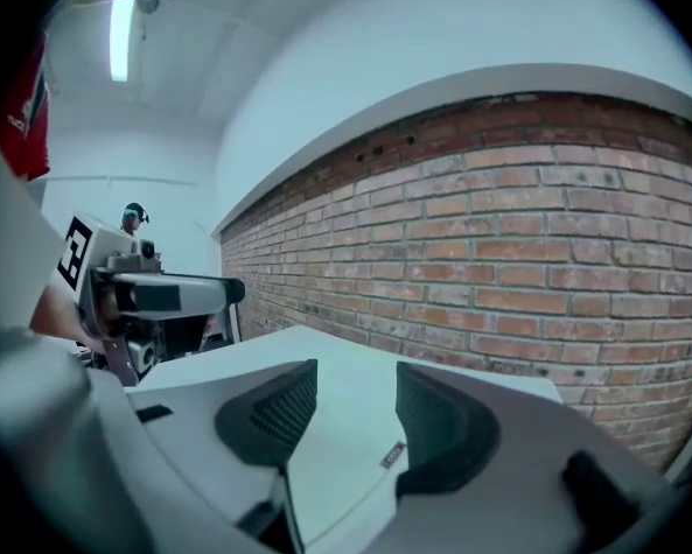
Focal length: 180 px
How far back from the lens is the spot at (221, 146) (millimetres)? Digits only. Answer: 1861
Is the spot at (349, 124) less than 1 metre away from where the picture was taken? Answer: Yes.
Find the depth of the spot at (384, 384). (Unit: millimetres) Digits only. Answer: 343
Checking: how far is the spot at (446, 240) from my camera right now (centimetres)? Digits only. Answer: 43.2
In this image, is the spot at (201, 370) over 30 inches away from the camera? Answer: No.
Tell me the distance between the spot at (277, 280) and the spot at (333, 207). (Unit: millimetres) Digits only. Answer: 597
